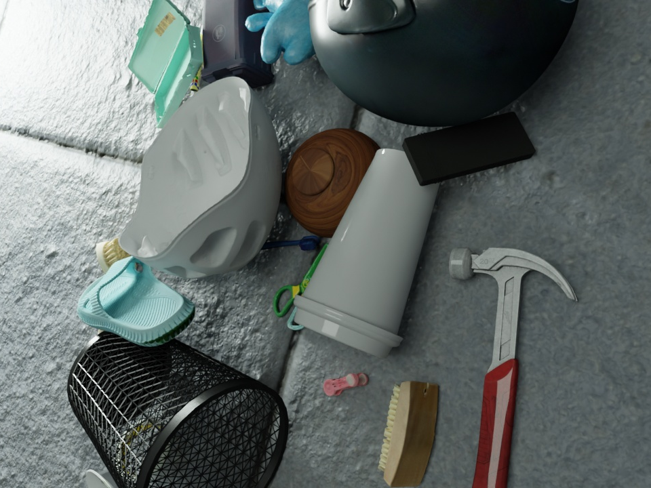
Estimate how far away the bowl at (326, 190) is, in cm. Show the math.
Edge pixels: (357, 130), (304, 228)
Physical size parallel to the image plane ≈ 14.3 cm
Size in the image = √((357 − 304)² + (228 − 130)²) = 111 px
Focal length ≈ 620 px
Depth = focal length × physical size ÷ size in the image = 620 × 14.3 ÷ 111 = 79.9 cm
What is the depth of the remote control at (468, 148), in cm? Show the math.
Edge pixels: (409, 163), (527, 133)
Physical size parallel to the image plane ≈ 13.3 cm
Size in the image = √((527 − 409)² + (163 − 133)²) = 122 px
Depth = focal length × physical size ÷ size in the image = 620 × 13.3 ÷ 122 = 67.6 cm
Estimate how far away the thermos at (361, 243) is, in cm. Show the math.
Edge pixels: (402, 150), (304, 327)
Physical size parallel to the image plane ≈ 23.4 cm
Size in the image = √((402 − 304)² + (327 − 150)²) = 202 px
Depth = focal length × physical size ÷ size in the image = 620 × 23.4 ÷ 202 = 71.8 cm
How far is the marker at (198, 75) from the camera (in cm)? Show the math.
Edge pixels: (202, 31), (192, 91)
Physical size parallel to the image plane ≈ 10.0 cm
Size in the image = √((202 − 192)² + (91 − 31)²) = 61 px
Depth = focal length × physical size ÷ size in the image = 620 × 10.0 ÷ 61 = 101.6 cm
